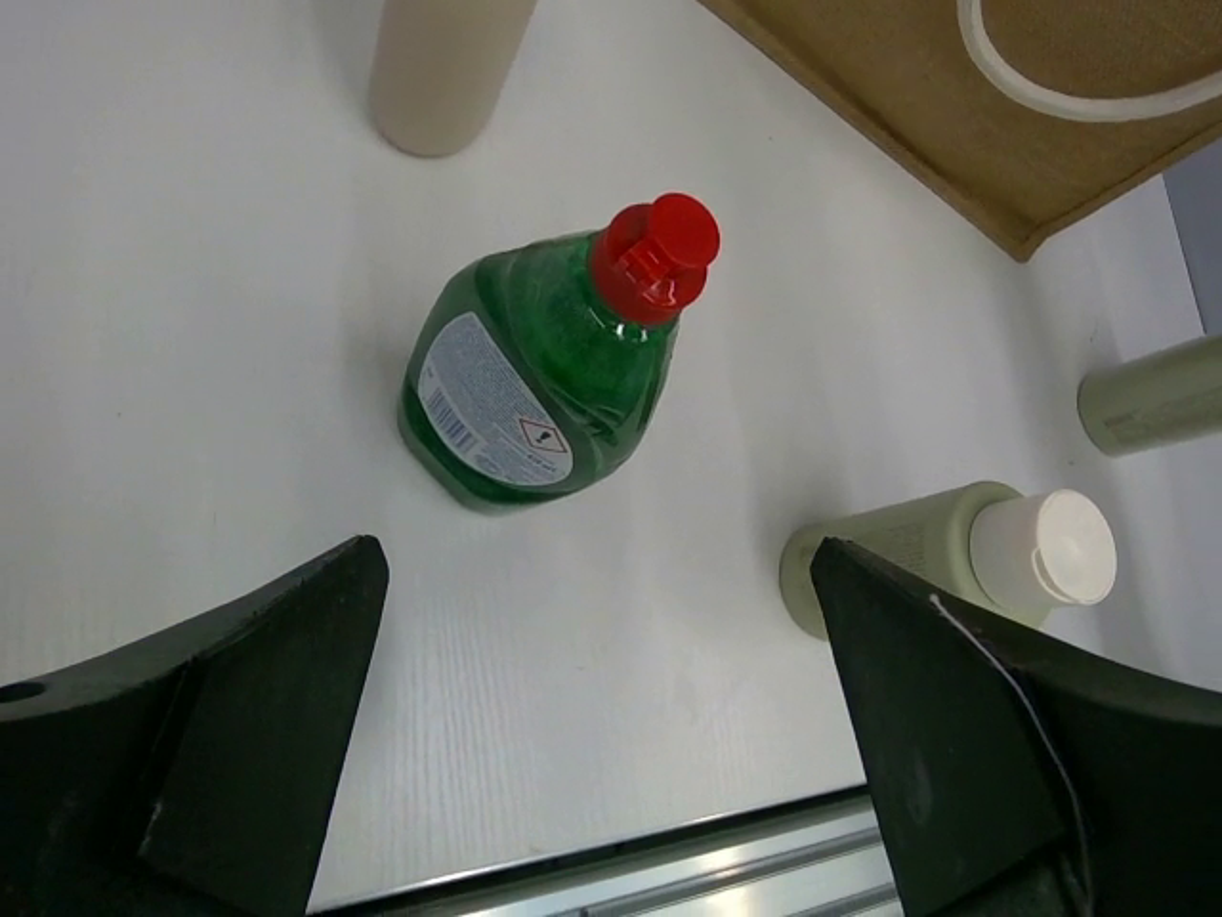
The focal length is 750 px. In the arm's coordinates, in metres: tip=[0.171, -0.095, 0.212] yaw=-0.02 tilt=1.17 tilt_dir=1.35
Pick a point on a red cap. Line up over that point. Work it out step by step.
Red cap: pixel (655, 249)
Spot straight below the gripper: (413, 615)
Error right in the image ≈ 0.015 m
Error up in the image ≈ 0.077 m
Image right, in the arm's axes = (cos(yaw), sin(yaw)) = (cos(-0.02), sin(-0.02)) = (1.000, -0.020)
Image up, in the arm's axes = (-sin(yaw), cos(yaw)) = (0.020, 1.000)
Move = error right × image right + error up × image up = 0.015 × (1.000, -0.020) + 0.077 × (0.020, 1.000) = (0.017, 0.077) m
Target = tip + move = (0.171, -0.095) + (0.017, 0.077) = (0.188, -0.018) m
Distance to move = √(0.017² + 0.077²) = 0.079 m
Lined up before moving (within 0.02 m)? 0.079 ≥ 0.02, so no
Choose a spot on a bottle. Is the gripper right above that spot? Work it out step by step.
Bottle: pixel (541, 358)
Spot straight below the gripper: (413, 615)
Error right in the image ≈ 0.006 m
Error up in the image ≈ 0.068 m
Image right, in the arm's axes = (cos(yaw), sin(yaw)) = (cos(-0.02), sin(-0.02)) = (1.000, -0.020)
Image up, in the arm's axes = (-sin(yaw), cos(yaw)) = (0.020, 1.000)
Move = error right × image right + error up × image up = 0.006 × (1.000, -0.020) + 0.068 × (0.020, 1.000) = (0.007, 0.068) m
Target = tip + move = (0.171, -0.095) + (0.007, 0.068) = (0.178, -0.027) m
Distance to move = √(0.007² + 0.068²) = 0.068 m
Lined up (within 0.02 m)? 0.068 ≥ 0.02, so no
